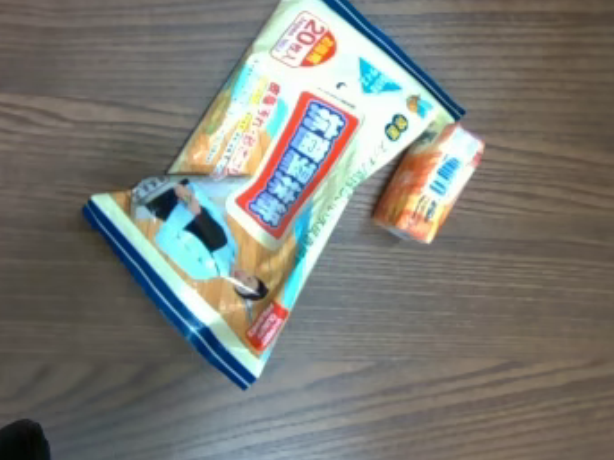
- So how long's the snack bag located at (443, 158), in inches? Reply in plain English.
- Roughly 3.0 inches at its longest.
- will need to grip the snack bag located at (443, 158), how wide is it
Report lengths in inches. Reply in plain English.
- roughly 1.6 inches
- How far is the snack bag located at (443, 158) located from the packet located at (217, 230), in inches? Reply in plain English.
- roughly 5.6 inches
